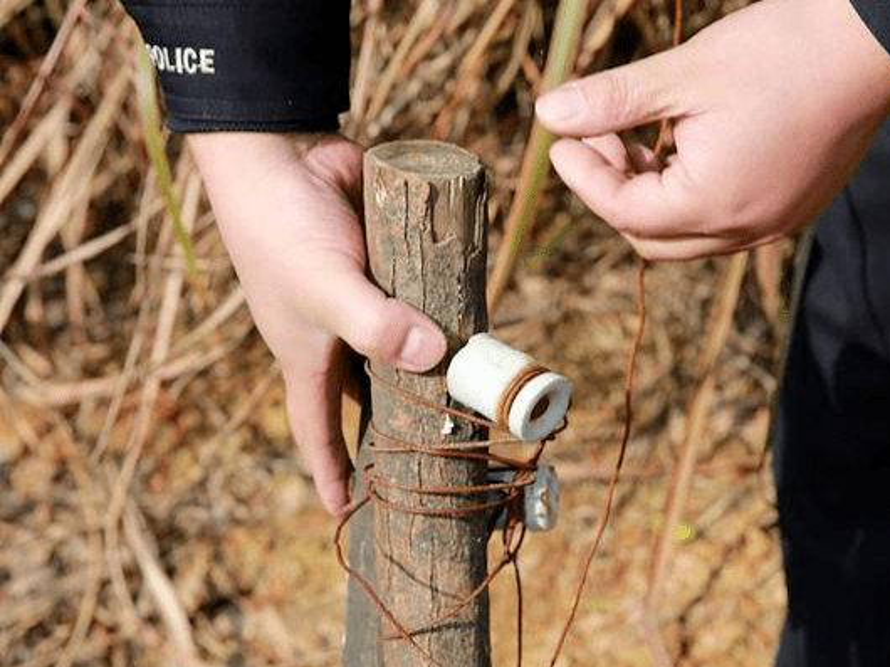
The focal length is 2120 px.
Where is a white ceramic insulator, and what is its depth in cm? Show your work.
Position in the image: (497, 378)
Endpoints: (454, 357), (561, 419)
Apparent span = sqrt((561 - 454)^2 + (419 - 357)^2) = 124 px
Real span ≈ 4.9 cm
Depth = focal length * real span / apparent span = 2120 * 4.9 / 124 = 83.8 cm
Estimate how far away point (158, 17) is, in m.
0.893
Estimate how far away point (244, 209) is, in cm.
88.0
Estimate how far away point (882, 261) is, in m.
1.111
